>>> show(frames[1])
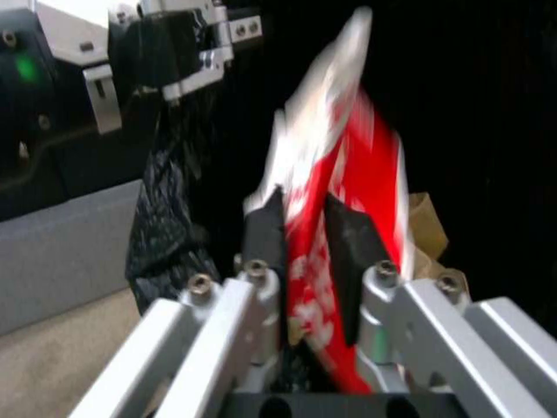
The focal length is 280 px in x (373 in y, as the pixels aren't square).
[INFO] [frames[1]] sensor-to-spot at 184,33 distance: 0.167 m
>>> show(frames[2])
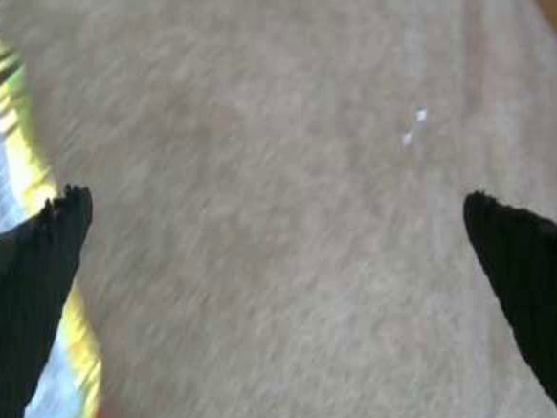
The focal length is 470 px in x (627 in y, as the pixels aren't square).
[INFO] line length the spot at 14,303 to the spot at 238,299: 0.171 m
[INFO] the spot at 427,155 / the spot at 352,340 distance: 0.157 m
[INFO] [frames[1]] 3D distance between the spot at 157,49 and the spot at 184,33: 0.017 m
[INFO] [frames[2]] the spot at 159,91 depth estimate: 0.227 m
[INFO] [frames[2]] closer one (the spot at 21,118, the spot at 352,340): The spot at 21,118
